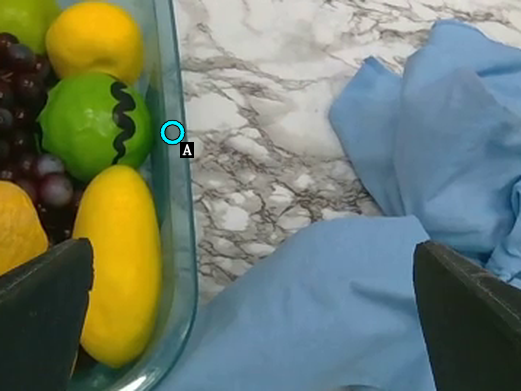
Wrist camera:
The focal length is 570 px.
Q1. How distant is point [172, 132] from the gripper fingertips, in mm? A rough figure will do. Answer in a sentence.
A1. I estimate 241 mm.

